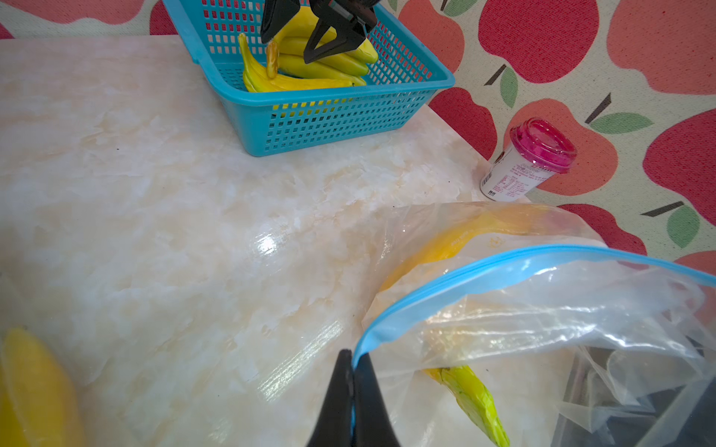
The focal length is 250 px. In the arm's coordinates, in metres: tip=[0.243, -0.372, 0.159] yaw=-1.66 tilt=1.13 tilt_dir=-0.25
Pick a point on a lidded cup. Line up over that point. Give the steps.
Lidded cup: at (523, 166)
Going straight down, the gripper lands at: (299, 392)
Offset right in the image ~ 0.284 m
Offset up in the image ~ 0.259 m
Image right, in the arm's axes = (cos(yaw), sin(yaw)) = (cos(-1.66), sin(-1.66)) = (-0.089, -0.996)
Image up, in the arm's axes = (-sin(yaw), cos(yaw)) = (0.996, -0.089)
Move = offset right * image right + offset up * image up = 0.284 * (-0.089, -0.996) + 0.259 * (0.996, -0.089) = (0.233, -0.306) m
Goal = tip + move = (0.243, -0.372) + (0.233, -0.306) = (0.476, -0.678) m
Length of the move = sqrt(0.233**2 + (-0.306)**2) = 0.385 m
Lined up before the move (within 0.02 m)? 0.385 >= 0.02, so no
